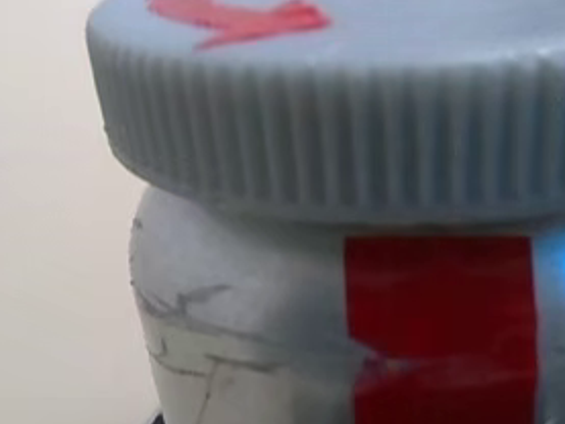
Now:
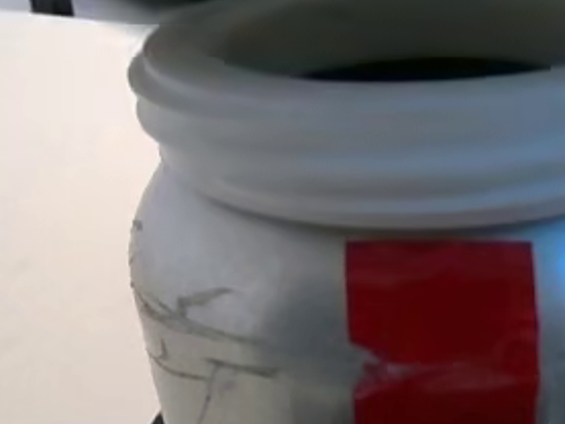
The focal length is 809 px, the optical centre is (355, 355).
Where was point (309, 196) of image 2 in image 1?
moved
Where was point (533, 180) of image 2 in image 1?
moved
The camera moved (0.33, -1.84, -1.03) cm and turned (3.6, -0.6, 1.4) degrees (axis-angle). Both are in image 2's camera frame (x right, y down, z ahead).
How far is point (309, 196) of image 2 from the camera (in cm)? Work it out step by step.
In image 1: it moved, so can't triangulate
Depth ≈ 6.3 cm
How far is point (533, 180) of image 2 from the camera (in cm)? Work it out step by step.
In image 1: it moved, so can't triangulate
Depth ≈ 6.2 cm
